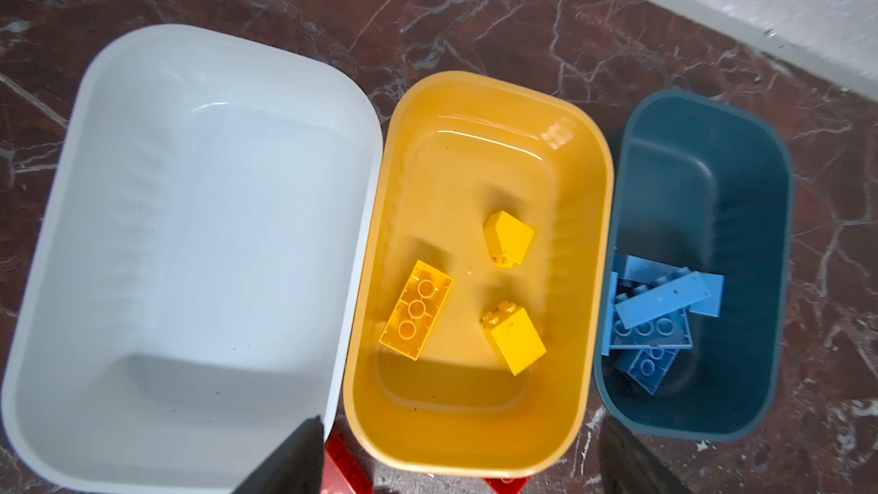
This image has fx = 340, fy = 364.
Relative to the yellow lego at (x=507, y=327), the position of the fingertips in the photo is lower.
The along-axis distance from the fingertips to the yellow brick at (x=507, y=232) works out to 17.8 centimeters.
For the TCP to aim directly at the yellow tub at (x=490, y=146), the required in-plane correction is 3.0 centimeters right and 2.7 centimeters up.
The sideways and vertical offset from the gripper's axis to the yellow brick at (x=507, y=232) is 4.0 centimeters right and 2.2 centimeters down.
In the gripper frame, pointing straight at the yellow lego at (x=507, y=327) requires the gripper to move down.
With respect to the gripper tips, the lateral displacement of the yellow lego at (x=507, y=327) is 3.9 centimeters right.
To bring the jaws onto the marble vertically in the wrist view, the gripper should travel 12.4 centimeters up.
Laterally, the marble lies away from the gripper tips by 4.7 centimeters left.
